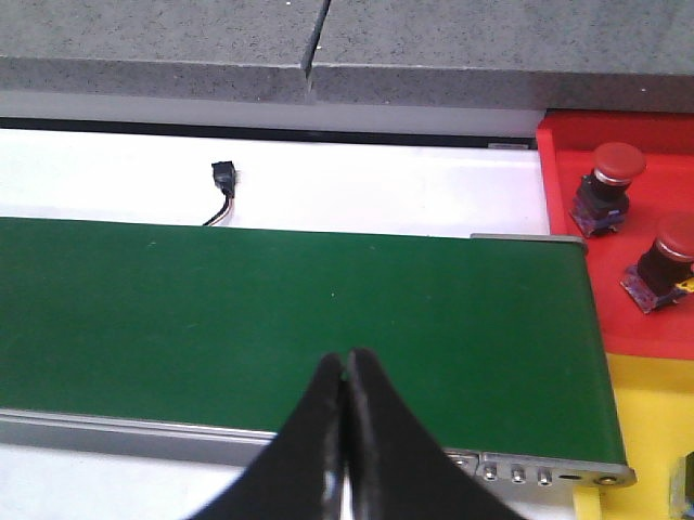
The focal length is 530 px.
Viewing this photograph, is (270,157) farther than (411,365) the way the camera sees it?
Yes

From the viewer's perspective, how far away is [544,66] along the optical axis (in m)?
0.45

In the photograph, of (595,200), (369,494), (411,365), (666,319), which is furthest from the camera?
(595,200)

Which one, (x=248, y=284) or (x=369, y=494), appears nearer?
(x=369, y=494)

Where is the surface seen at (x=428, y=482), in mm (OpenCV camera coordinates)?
(11, 29, 67)

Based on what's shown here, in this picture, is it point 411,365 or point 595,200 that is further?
point 595,200

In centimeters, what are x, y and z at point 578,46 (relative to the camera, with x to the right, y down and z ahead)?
(20.4, -17.5, 46.9)

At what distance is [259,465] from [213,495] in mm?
318

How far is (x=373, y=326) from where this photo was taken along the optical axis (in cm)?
34.0

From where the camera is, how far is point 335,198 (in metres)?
0.51

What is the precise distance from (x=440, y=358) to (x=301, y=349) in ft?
0.28

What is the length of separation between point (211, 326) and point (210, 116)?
0.29m

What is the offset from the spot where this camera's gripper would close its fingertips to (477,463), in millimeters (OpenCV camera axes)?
(69, 85, 174)

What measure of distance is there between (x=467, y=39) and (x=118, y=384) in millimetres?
401

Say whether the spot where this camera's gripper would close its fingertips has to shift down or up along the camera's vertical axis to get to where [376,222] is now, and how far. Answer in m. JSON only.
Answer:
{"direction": "up", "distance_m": 0.055}

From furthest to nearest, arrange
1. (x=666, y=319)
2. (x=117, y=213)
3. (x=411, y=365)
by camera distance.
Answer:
(x=117, y=213) → (x=666, y=319) → (x=411, y=365)

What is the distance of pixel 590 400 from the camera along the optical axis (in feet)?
0.99

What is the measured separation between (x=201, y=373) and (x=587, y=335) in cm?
23.7

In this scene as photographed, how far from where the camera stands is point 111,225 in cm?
40.5

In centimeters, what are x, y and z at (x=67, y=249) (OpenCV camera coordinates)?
(-20.3, 0.2, 39.5)

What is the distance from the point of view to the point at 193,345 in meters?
0.34

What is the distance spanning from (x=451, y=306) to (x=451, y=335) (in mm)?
21

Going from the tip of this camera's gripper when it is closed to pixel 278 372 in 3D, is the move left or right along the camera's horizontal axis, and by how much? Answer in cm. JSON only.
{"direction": "left", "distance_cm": 4.3}

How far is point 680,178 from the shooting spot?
0.49 m

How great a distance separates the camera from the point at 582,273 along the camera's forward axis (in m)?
0.35

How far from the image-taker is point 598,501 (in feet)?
1.00

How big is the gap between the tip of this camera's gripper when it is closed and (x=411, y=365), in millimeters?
213
